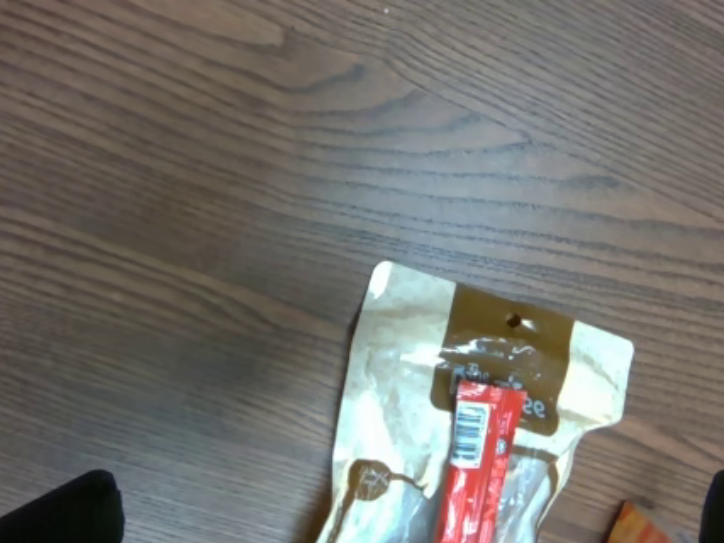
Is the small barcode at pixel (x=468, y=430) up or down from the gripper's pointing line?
It's down in the gripper's frame.

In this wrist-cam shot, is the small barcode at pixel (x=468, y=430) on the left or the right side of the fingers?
right

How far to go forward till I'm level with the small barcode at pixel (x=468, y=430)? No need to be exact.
14 centimeters from the fingertips.

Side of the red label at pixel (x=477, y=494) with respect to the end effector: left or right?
The answer is right.

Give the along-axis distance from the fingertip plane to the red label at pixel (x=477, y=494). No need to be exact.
13 centimeters along the approach axis.

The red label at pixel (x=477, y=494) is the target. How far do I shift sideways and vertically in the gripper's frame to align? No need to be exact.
The gripper should go 4 centimeters to the right and 13 centimeters down.

